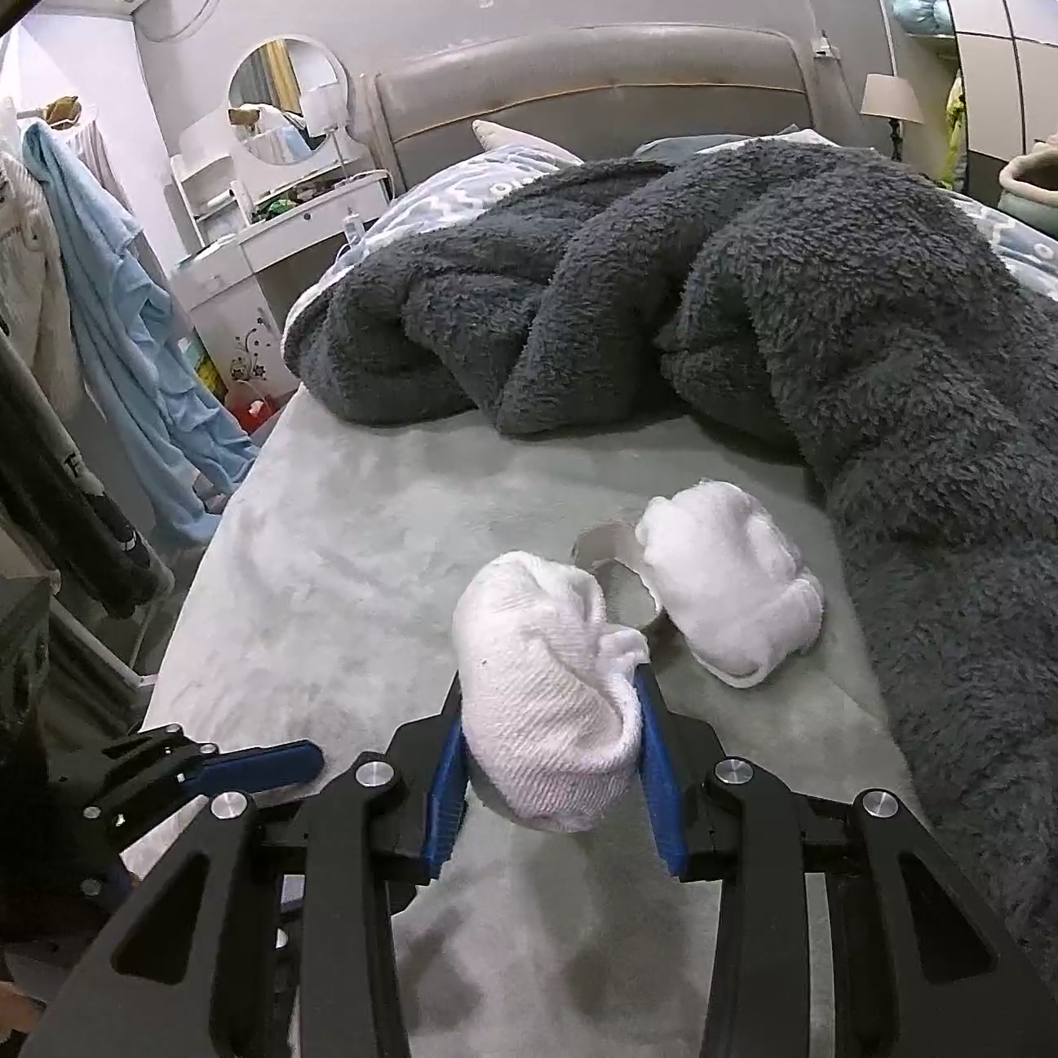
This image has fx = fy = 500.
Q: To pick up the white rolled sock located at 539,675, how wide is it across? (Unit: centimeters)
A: That'd be about 3.8cm.
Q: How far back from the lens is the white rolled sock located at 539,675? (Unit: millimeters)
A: It's 94mm away.
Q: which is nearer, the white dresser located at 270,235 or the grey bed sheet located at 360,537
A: The grey bed sheet is closer.
